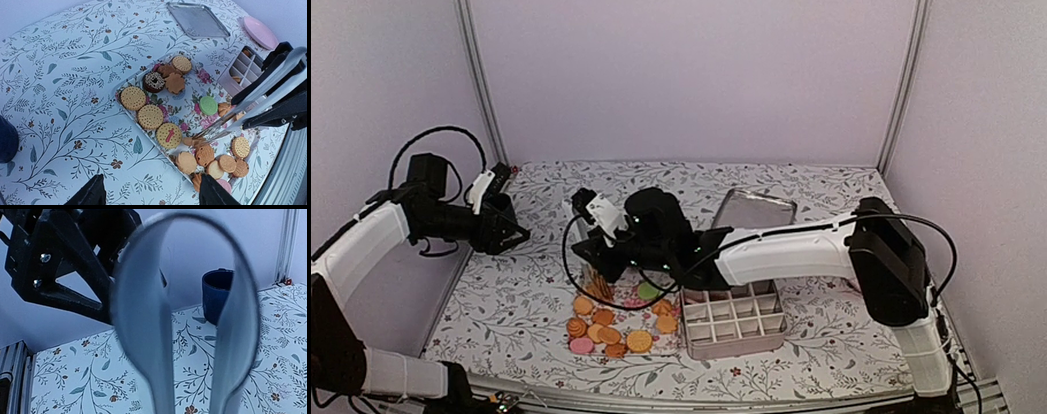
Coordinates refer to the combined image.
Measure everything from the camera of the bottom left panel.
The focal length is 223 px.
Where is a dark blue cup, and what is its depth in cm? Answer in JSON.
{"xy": [218, 294], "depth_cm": 37.8}
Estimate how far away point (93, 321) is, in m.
0.461
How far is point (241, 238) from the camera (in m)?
0.499
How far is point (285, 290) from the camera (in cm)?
53.6
